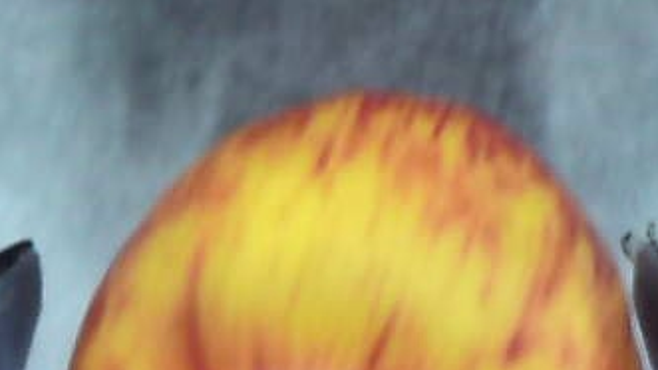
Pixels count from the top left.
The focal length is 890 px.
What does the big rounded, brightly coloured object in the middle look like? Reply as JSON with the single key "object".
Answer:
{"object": "apple"}
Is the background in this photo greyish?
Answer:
Yes, the background is greyish.
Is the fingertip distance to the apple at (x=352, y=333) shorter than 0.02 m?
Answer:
no
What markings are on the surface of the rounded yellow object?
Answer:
Reddish-orange streaks
